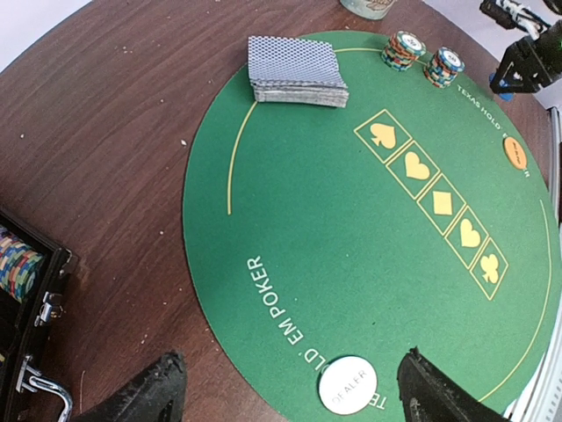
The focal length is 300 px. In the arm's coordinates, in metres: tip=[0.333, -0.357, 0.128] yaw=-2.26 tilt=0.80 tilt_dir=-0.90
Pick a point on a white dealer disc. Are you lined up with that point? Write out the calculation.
White dealer disc: at (349, 383)
Where the gripper would land if it went straight down: (262, 344)
Offset right in the image: about 0.066 m
Offset up in the image: about -0.033 m
Image right, in the arm's axes = (cos(yaw), sin(yaw)) = (cos(-2.26), sin(-2.26)) = (-0.636, -0.772)
Image up, in the arm's axes = (-sin(yaw), cos(yaw)) = (0.772, -0.636)
Move = offset right * image right + offset up * image up = 0.066 * (-0.636, -0.772) + (-0.033) * (0.772, -0.636) = (-0.067, -0.030) m
Goal = tip + move = (0.333, -0.357) + (-0.067, -0.030) = (0.266, -0.387) m
Length of the move = sqrt((-0.067)^2 + (-0.030)^2) = 0.073 m
Lined up (within 0.02 m)? 0.073 >= 0.02, so no
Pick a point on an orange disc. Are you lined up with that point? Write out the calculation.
Orange disc: at (517, 152)
Where the gripper would land if it went straight down: (262, 344)
Offset right in the image: about 0.347 m
Offset up in the image: about 0.214 m
Image right, in the arm's axes = (cos(yaw), sin(yaw)) = (cos(-2.26), sin(-2.26)) = (-0.636, -0.772)
Image up, in the arm's axes = (-sin(yaw), cos(yaw)) = (0.772, -0.636)
Move = offset right * image right + offset up * image up = 0.347 * (-0.636, -0.772) + 0.214 * (0.772, -0.636) = (-0.055, -0.404) m
Goal = tip + move = (0.333, -0.357) + (-0.055, -0.404) = (0.278, -0.761) m
Length of the move = sqrt((-0.055)^2 + (-0.404)^2) = 0.408 m
Lined up (within 0.02 m)? 0.408 >= 0.02, so no
